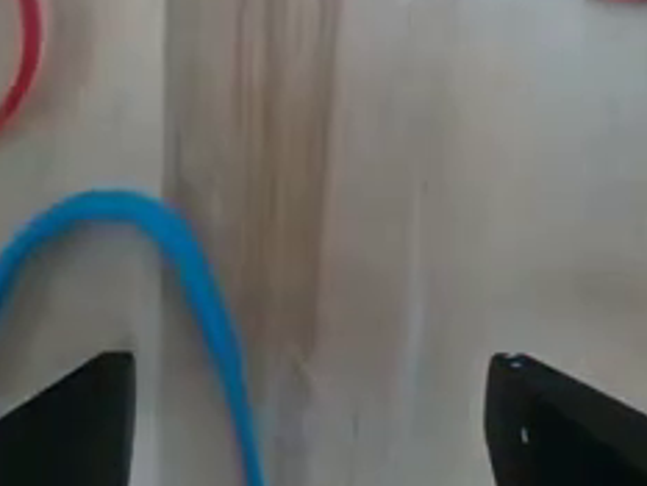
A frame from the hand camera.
Which of point x=498, y=243 or point x=1, y=48 is the shorter distance from the camera?

point x=1, y=48

Need depth of point x=581, y=398 from the camera. In centimetres, please.

about 9.4 cm

Point x=567, y=34 and point x=306, y=479: distance, in centimetres?

about 6.4 cm

Camera-to-point x=401, y=12 range, in centimetres?

about 10.2 cm

Range to point x=306, y=479, in centimetres?

about 11.8 cm

Range to point x=276, y=6, in centimetres?

about 9.8 cm

